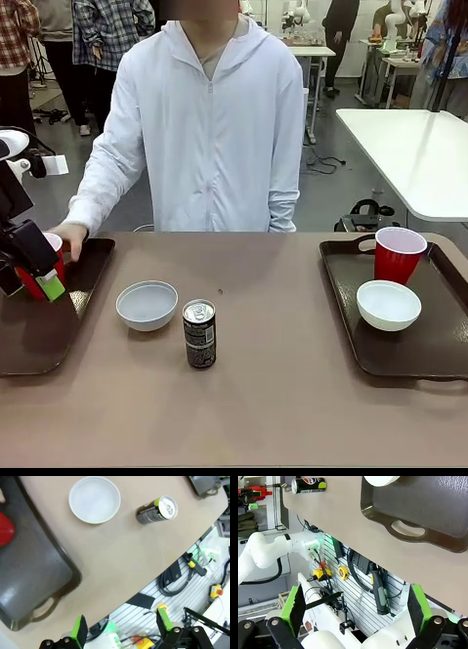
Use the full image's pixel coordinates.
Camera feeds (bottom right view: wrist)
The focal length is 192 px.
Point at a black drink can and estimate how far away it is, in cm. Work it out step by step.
Location: (309, 485)
Endpoints: (291, 486), (326, 484)
Apparent span = √((326 − 291)² + (486 − 484)²) = 35 px
Actual span ≈ 12.3 cm
Depth = focal length × actual span ÷ apparent span = 192 × 12.3 ÷ 35 = 67.5 cm
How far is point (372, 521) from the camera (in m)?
0.454
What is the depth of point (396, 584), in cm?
66.5
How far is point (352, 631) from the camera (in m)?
0.961
